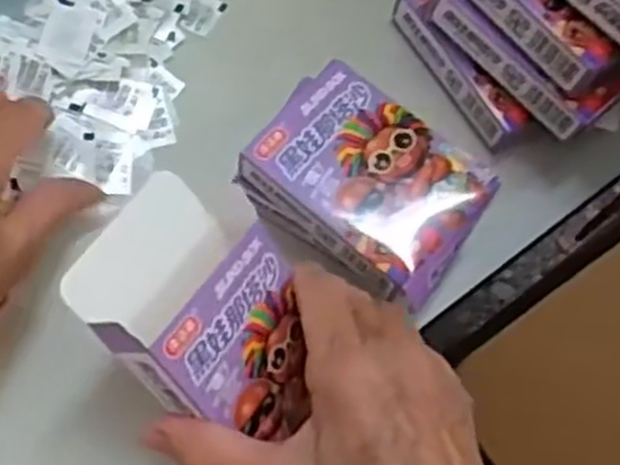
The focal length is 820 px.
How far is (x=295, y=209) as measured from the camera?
1.183ft

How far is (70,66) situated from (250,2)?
10.5 centimetres

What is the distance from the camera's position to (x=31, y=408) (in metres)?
0.35

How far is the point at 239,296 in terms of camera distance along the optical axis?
30.1 cm

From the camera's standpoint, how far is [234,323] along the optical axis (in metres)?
0.30

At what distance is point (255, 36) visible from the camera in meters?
0.44

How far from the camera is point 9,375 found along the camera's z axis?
0.35 metres

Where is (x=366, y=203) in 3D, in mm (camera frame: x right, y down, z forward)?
(22, -12, 352)

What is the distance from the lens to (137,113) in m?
0.40

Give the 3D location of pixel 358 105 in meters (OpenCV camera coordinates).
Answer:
(0.019, -0.055, 0.370)

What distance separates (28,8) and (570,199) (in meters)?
0.28

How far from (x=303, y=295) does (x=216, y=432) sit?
0.199 ft

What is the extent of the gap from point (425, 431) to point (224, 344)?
0.08m

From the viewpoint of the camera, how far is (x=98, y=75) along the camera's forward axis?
399mm

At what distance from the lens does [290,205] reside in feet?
1.18

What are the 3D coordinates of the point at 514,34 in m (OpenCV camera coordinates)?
(0.087, -0.086, 0.381)
